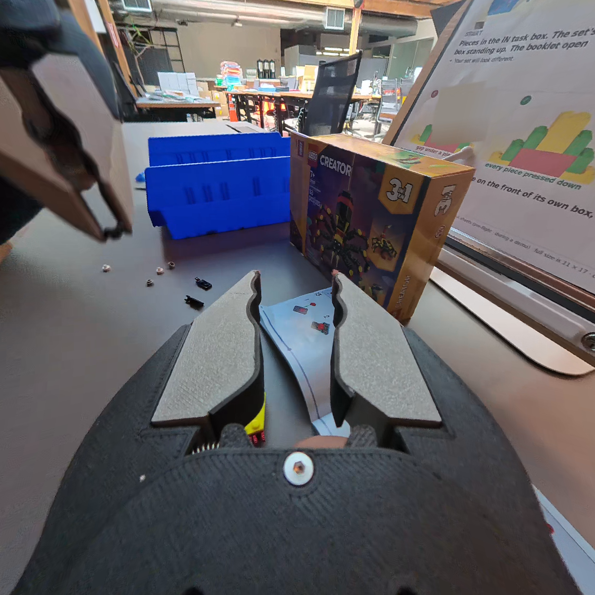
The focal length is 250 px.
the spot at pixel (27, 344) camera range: 22.2 cm
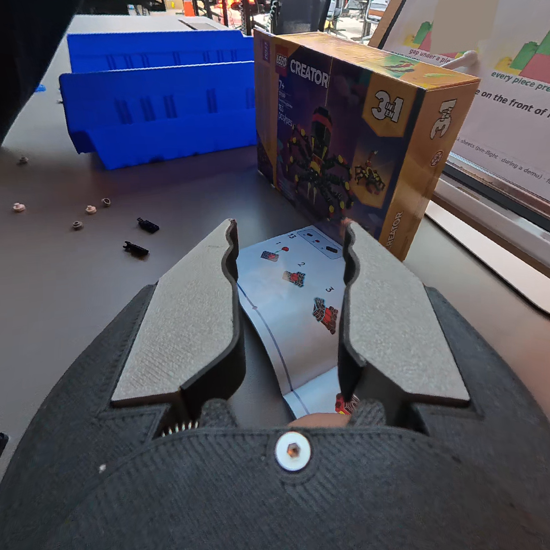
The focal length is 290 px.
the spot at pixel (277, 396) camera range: 17.7 cm
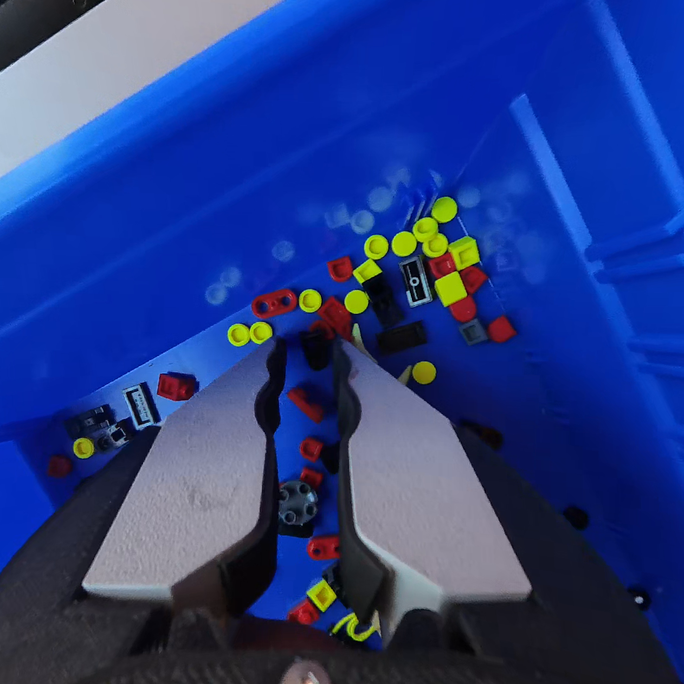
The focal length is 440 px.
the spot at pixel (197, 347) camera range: 15.6 cm
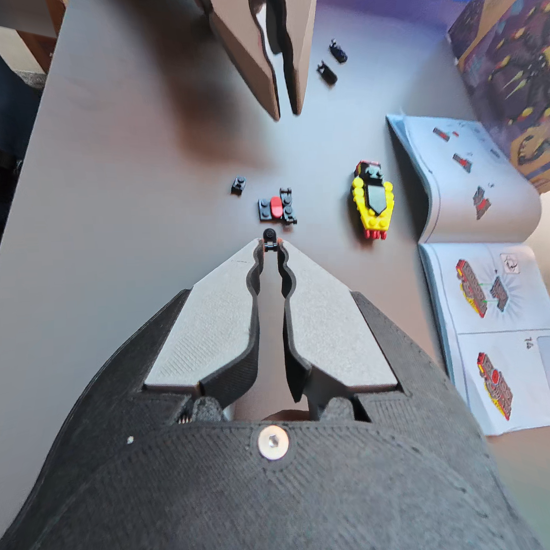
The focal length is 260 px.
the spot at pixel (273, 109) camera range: 16.5 cm
